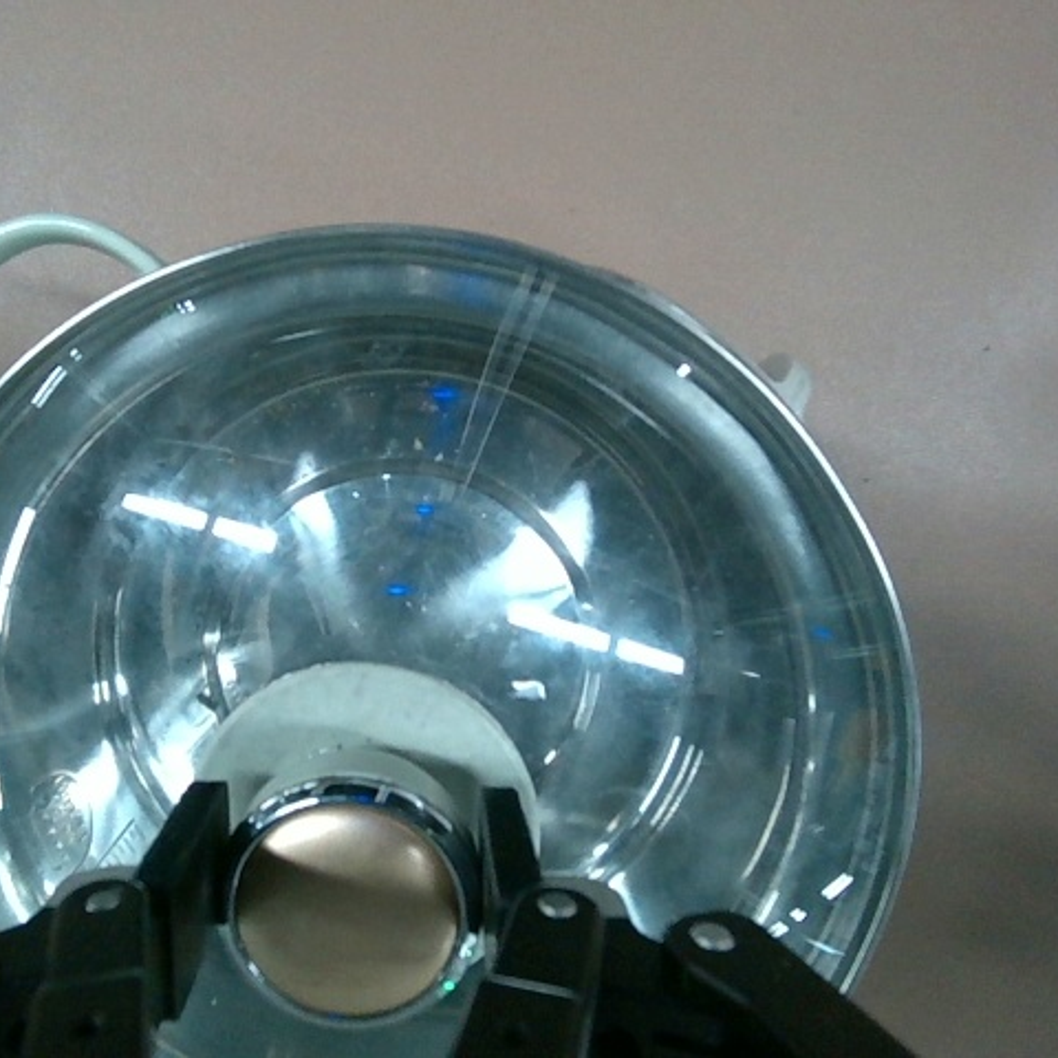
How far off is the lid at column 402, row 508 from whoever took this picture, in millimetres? 211 millimetres
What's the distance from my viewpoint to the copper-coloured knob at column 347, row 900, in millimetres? 133 millimetres
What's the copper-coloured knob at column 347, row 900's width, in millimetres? 35 millimetres
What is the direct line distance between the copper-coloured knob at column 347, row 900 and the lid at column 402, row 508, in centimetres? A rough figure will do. 10 centimetres
